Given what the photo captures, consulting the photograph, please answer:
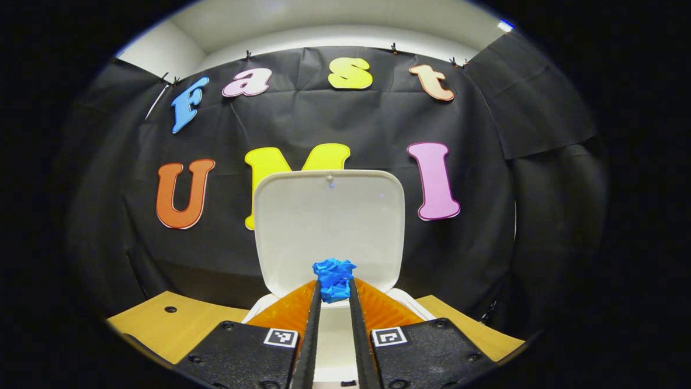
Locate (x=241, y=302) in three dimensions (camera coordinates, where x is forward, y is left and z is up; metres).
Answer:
(0.421, 0.321, -0.377)

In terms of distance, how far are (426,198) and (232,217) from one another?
0.60 metres

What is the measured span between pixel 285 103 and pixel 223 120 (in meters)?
0.24

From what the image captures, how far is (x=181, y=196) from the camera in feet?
1.52

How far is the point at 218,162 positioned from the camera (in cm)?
50.8

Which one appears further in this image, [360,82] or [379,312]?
[360,82]

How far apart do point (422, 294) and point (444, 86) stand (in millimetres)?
948

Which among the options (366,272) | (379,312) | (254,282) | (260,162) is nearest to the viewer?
(379,312)

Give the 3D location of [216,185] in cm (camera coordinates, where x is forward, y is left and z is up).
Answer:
(49.4, 41.1, 3.9)

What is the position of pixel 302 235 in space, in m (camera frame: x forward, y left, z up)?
(0.204, 0.049, -0.053)

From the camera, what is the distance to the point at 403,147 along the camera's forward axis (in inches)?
23.67

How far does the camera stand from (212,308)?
0.39 meters

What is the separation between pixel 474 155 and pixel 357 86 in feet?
1.72

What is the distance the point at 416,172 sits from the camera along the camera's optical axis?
579 mm

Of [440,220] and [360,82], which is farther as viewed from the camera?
[360,82]

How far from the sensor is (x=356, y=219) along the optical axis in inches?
8.28

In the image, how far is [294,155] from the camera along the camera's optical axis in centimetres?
55.0

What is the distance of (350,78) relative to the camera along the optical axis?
0.62m

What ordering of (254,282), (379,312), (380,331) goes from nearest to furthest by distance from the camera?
(380,331) < (379,312) < (254,282)

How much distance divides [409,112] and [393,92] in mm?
131

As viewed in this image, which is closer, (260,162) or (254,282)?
(254,282)

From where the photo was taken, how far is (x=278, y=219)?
0.20 m

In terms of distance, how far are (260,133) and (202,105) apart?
1.226 feet
